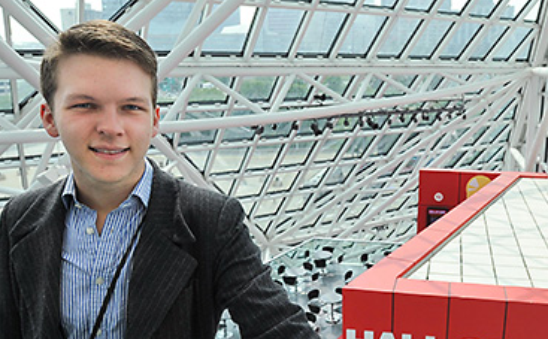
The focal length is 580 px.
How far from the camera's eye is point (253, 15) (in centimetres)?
1686

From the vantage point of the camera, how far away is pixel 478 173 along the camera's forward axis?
748 inches

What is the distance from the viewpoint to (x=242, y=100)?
17941mm

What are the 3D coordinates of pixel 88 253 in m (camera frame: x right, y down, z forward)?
(-0.55, 0.26, 1.85)

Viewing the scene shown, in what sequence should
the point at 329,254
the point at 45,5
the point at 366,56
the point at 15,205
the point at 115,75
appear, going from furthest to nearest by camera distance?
the point at 329,254 > the point at 366,56 > the point at 45,5 > the point at 15,205 > the point at 115,75

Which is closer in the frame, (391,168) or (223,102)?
(223,102)

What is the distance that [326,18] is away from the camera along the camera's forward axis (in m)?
17.8

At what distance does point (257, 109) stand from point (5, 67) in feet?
23.0

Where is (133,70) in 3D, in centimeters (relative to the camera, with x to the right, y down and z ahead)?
(-39, -27, 177)

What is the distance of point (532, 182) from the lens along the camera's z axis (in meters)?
18.5

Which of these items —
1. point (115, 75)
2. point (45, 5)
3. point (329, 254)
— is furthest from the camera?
point (329, 254)

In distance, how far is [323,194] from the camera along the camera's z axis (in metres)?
29.5

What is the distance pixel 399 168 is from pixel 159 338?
3078 centimetres

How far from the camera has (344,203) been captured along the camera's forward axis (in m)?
31.7

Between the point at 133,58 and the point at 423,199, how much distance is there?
1891 cm

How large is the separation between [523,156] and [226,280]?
3041cm

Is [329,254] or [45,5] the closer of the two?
[45,5]

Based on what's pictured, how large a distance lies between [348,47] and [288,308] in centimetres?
1834

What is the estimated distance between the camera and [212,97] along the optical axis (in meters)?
20.8

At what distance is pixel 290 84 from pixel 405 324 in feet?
39.0

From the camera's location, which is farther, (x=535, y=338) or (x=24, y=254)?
(x=535, y=338)

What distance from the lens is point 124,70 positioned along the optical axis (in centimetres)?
175

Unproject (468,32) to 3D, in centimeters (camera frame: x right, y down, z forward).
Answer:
(720, -510, 2121)
